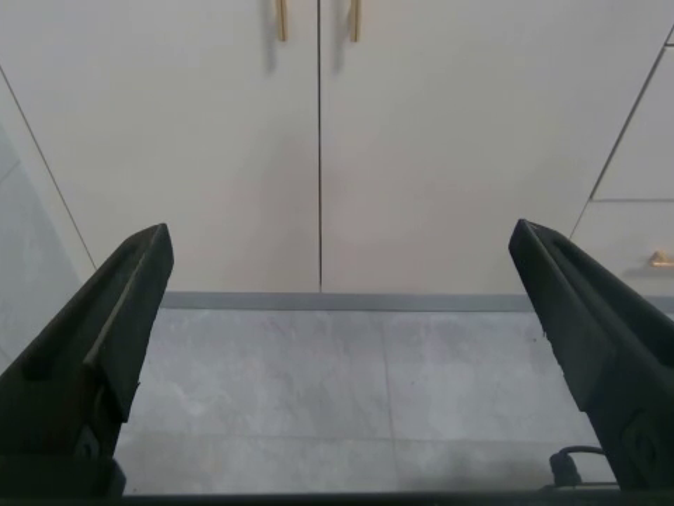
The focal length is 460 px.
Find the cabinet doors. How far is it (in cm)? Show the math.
Position in the image: (452, 141)
Edges: (322, 146), (611, 146)
Apparent size = 611 - 322 = 289 px
True size: about 42.5 cm
Depth = focal length * true size / apparent size = 460 * 42.5 / 289 = 67.6 cm
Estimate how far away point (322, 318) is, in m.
1.004
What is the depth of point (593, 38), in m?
0.559
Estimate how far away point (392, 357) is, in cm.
93.1
